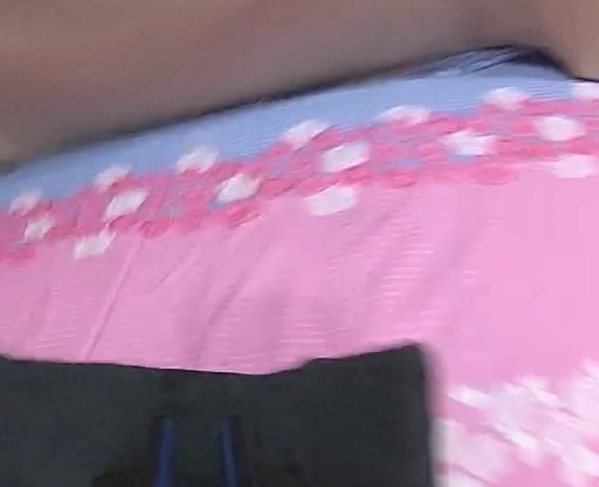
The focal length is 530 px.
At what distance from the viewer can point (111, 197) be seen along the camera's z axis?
18.82 inches

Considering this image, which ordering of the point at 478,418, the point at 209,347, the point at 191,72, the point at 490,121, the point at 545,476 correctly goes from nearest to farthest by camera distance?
1. the point at 545,476
2. the point at 478,418
3. the point at 209,347
4. the point at 490,121
5. the point at 191,72

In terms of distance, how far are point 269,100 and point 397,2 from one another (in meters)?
0.175

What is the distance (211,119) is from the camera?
0.555 metres

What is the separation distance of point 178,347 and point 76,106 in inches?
14.10

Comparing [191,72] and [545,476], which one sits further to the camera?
[191,72]

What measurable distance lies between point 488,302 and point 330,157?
0.207 meters

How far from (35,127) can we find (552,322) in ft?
1.837

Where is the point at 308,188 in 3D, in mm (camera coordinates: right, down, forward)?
(8, -42, 412)

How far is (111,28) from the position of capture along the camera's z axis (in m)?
0.447

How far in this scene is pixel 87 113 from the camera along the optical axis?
0.542 meters

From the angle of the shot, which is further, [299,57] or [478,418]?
[299,57]

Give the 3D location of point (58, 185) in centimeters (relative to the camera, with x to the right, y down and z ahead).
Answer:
(-25.7, -6.7, 53.1)

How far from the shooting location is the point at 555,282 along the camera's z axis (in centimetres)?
28.7

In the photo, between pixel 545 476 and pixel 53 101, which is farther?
pixel 53 101

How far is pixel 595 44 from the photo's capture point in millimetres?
449

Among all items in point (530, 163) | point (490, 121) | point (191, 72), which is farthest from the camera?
point (191, 72)

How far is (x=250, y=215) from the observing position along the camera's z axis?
1.316ft

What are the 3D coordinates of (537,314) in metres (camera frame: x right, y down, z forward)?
(0.133, 0.036, 0.271)

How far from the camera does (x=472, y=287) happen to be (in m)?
0.297

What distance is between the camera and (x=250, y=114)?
54.1 centimetres

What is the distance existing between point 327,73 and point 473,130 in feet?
0.579

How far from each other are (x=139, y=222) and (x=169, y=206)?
2.9cm
